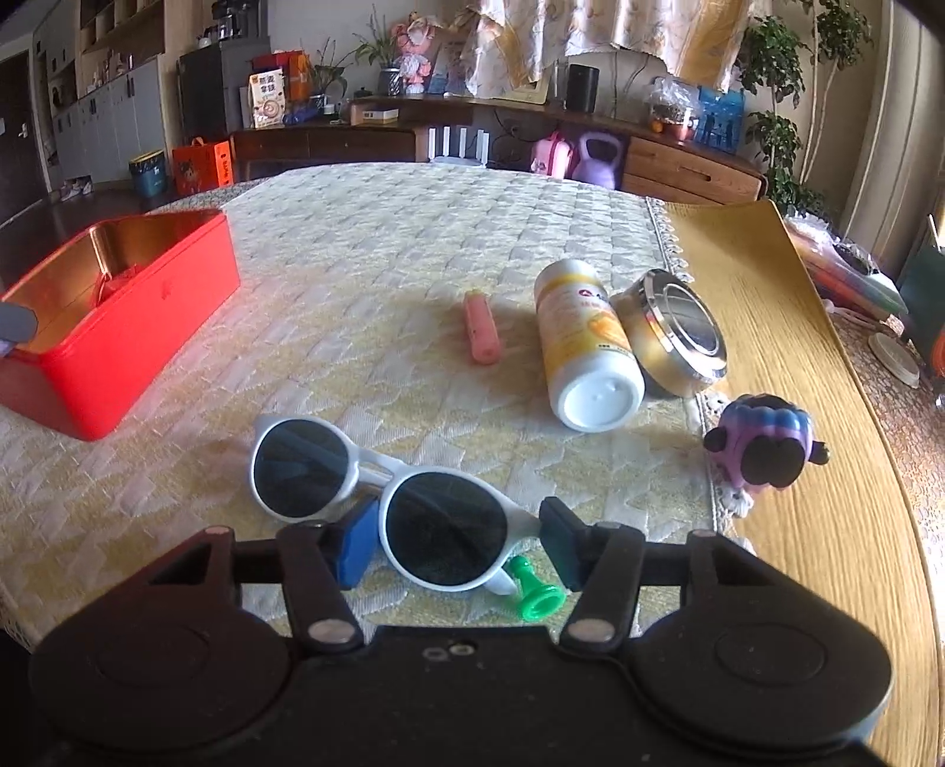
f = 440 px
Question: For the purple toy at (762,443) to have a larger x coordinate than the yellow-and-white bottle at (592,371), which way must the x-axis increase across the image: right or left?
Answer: right

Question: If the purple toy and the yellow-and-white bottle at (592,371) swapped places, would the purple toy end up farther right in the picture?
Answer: no

